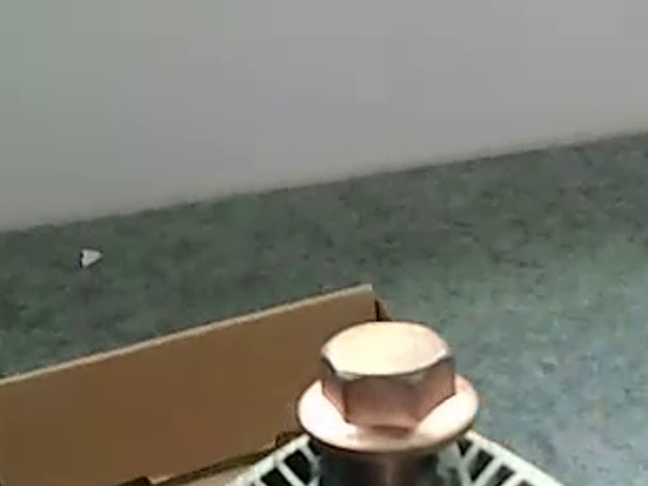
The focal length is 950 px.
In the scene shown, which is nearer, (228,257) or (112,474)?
(112,474)

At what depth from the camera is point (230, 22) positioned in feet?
1.53

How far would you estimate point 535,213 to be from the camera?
513mm

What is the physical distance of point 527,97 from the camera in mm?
543

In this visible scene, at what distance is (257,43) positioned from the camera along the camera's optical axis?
0.48 meters

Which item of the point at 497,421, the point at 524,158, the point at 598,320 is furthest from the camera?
the point at 524,158

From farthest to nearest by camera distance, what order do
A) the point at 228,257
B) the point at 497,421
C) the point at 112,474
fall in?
1. the point at 228,257
2. the point at 497,421
3. the point at 112,474

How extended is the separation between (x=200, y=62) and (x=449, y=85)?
137 mm

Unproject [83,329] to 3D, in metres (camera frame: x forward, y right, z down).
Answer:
(0.432, -0.106, 0.039)

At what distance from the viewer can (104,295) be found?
45.0 centimetres

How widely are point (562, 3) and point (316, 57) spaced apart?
0.14 metres

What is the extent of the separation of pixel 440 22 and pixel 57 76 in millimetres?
191

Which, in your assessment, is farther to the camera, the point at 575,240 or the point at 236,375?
the point at 575,240

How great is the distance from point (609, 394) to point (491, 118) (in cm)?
19.9

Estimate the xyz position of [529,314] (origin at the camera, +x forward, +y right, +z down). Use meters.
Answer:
(0.445, 0.098, 0.034)

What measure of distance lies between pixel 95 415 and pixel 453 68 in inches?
10.97

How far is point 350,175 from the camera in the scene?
0.54 metres

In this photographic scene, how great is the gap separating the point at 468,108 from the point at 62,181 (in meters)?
0.22

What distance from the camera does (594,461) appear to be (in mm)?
373

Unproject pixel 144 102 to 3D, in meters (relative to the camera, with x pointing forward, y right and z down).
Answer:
(0.475, -0.086, -0.067)

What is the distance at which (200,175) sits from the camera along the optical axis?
506mm

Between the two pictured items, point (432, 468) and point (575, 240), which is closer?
point (432, 468)

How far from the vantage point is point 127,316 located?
1.444 ft
